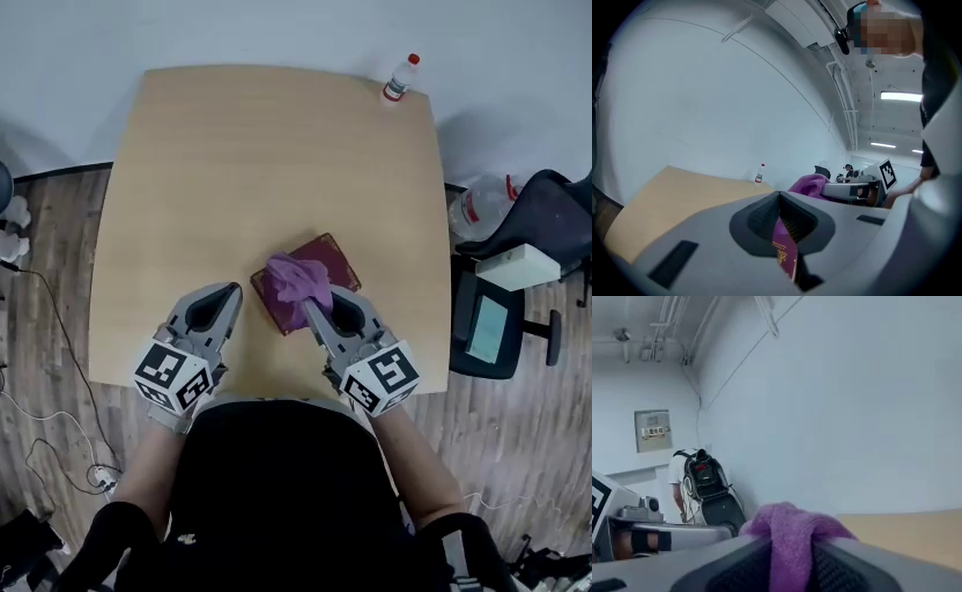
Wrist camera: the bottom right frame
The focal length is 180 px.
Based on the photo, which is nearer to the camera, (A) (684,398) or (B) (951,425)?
(B) (951,425)

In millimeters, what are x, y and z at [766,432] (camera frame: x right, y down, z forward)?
(-80, -95, 1410)

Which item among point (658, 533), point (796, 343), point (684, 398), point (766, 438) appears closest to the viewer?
point (658, 533)

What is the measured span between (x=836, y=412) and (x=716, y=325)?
80.62 inches

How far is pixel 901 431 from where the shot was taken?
26.57 inches

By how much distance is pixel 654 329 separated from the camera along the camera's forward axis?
1843mm

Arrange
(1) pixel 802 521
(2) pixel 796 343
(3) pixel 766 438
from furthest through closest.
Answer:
(3) pixel 766 438
(2) pixel 796 343
(1) pixel 802 521

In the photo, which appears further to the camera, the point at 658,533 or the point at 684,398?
the point at 684,398

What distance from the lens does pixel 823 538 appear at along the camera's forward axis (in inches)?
3.64

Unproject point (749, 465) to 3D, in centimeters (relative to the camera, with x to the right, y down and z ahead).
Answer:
(-26.5, 20.2, 167.6)

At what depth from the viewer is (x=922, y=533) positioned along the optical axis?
1.549 feet

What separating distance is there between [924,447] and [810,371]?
0.755 meters

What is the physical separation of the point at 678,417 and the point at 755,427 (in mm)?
1581

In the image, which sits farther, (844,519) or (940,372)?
(844,519)

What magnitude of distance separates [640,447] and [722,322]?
1.887m

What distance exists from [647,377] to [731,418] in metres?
1.667

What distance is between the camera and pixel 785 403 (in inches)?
47.89

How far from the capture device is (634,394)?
209.4 cm

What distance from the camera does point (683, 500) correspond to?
145.2 centimetres

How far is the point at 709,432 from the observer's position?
2.449 meters

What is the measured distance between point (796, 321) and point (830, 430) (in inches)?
30.78

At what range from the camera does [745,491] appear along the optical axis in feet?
5.842

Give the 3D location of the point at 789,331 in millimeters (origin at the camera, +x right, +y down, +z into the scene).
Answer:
(77, -790, 1116)
